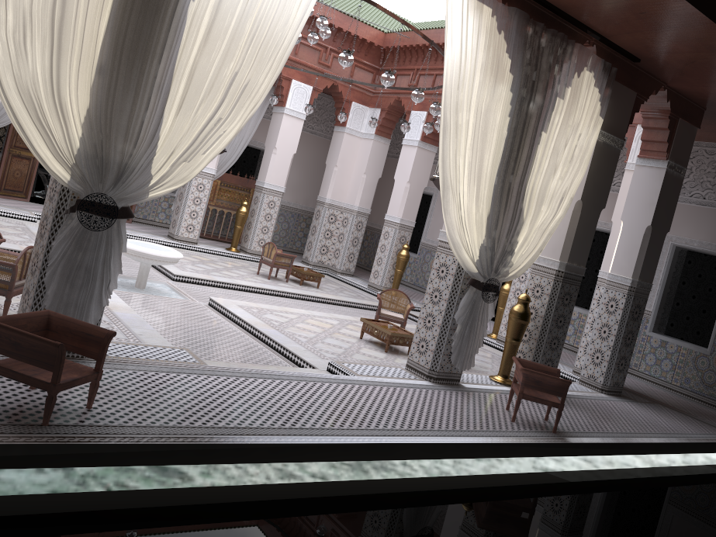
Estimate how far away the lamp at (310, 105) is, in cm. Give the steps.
Endpoints: (315, 77), (309, 115)
Physical size ~ 32.2 cm
Apparent size = sqrt((315 - 309)**2 + (115 - 77)**2) = 38 px
Focal length ~ 690 px
Depth = focal length * physical size / apparent size = 690 * 32.2 / 38 = 584.7 cm
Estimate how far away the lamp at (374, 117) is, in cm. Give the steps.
Endpoints: (382, 87), (372, 128)
Physical size ~ 34.1 cm
Apparent size = sqrt((382 - 372)**2 + (128 - 87)**2) = 42 px
Depth = focal length * physical size / apparent size = 690 * 34.1 / 42 = 560.2 cm
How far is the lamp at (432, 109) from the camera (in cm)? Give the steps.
Endpoints: (435, 90), (432, 131)
Physical size ~ 30.4 cm
Apparent size = sqrt((435 - 432)**2 + (131 - 90)**2) = 41 px
Depth = focal length * physical size / apparent size = 690 * 30.4 / 41 = 511.6 cm
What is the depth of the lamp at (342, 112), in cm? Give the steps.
Endpoints: (352, 79), (337, 119)
Physical size ~ 35.9 cm
Apparent size = sqrt((352 - 337)**2 + (119 - 79)**2) = 43 px
Depth = focal length * physical size / apparent size = 690 * 35.9 / 43 = 576.1 cm
